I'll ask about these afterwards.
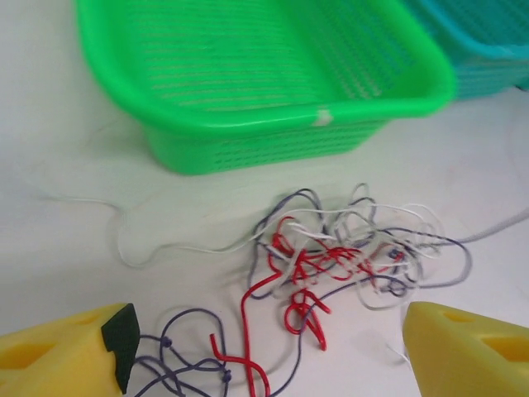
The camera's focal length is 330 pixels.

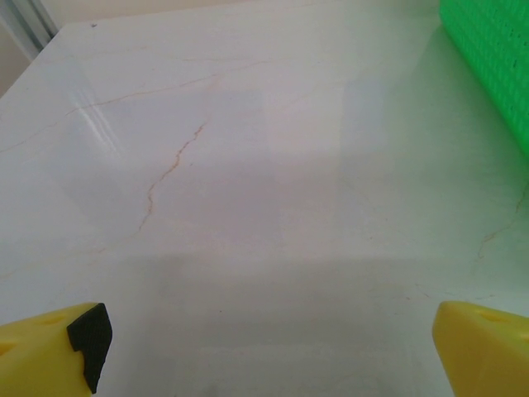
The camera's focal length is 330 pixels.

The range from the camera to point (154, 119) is 10.1 inches.
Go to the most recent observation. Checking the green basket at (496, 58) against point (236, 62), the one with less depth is the green basket at (496, 58).
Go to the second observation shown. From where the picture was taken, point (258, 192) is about 7.7 inches away.
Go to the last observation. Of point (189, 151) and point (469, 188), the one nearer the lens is point (469, 188).
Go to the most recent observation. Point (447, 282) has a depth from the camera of 5.9 inches.
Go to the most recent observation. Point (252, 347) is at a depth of 5.6 inches.
